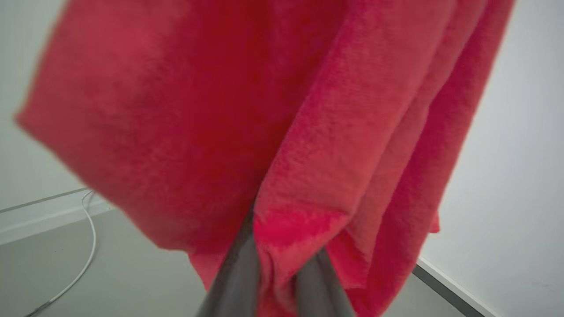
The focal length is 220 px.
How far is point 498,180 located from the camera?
44.5 centimetres

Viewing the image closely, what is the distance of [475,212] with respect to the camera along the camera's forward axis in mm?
499

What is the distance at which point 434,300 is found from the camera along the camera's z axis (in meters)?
0.557

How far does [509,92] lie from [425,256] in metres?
0.475

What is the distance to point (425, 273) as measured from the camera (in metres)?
0.631

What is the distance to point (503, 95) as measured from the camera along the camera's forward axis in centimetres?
40.3

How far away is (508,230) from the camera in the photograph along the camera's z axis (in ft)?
1.476

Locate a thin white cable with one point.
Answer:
(94,236)

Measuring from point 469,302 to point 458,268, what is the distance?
9.8cm

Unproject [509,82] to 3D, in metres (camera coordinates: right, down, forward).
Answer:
(0.462, -0.184, 0.390)

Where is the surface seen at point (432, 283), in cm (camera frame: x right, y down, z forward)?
(45.8, 32.2, 60.5)

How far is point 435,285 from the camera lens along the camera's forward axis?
59.6 centimetres

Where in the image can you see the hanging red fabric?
[228,109]

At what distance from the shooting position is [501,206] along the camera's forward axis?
0.453 meters
